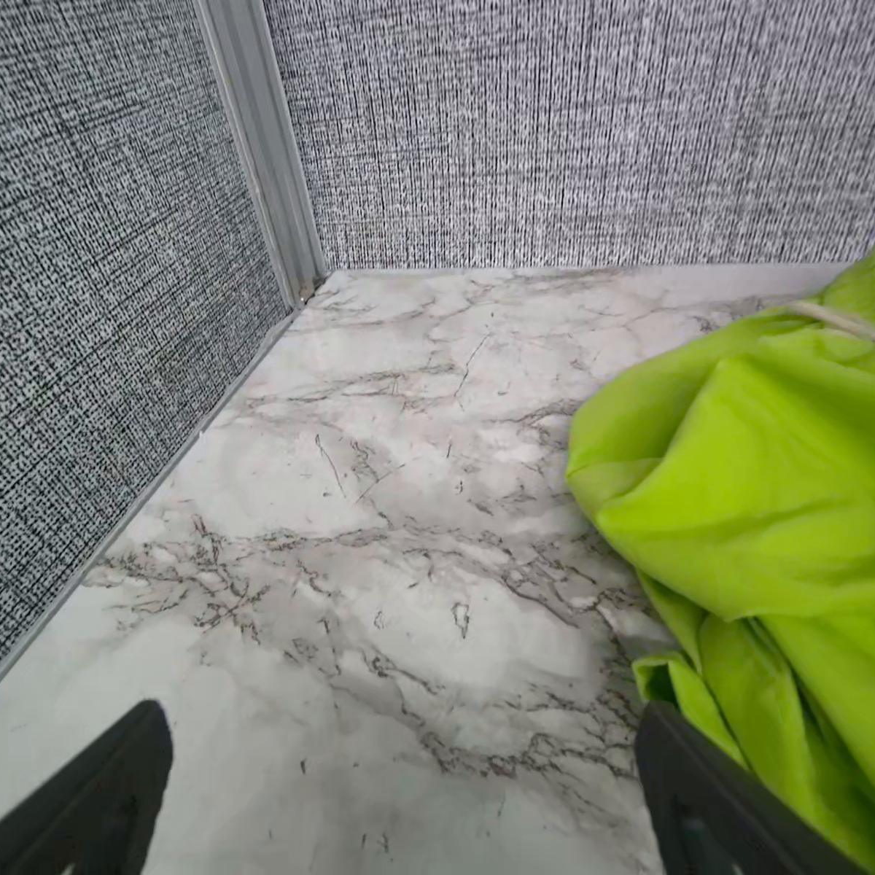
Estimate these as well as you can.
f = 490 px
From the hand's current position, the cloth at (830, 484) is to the right.
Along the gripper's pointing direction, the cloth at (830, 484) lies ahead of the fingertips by 8.5 cm.
